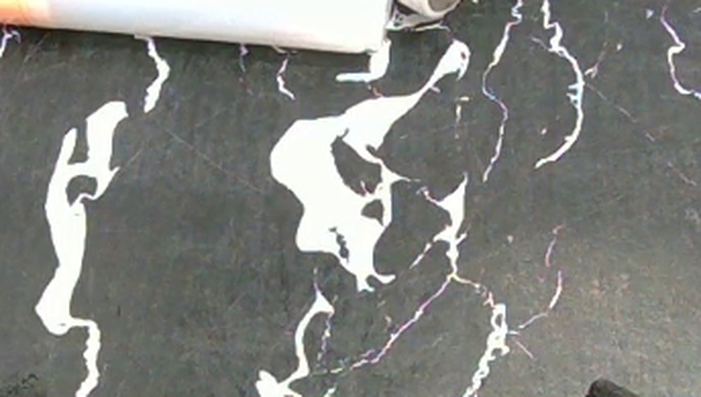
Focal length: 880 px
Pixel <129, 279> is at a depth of 171 millimetres.
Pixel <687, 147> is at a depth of 176 millimetres.
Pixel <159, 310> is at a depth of 167 millimetres.
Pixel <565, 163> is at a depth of 176 millimetres.
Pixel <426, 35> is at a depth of 193 millimetres.
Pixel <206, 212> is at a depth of 177 millimetres.
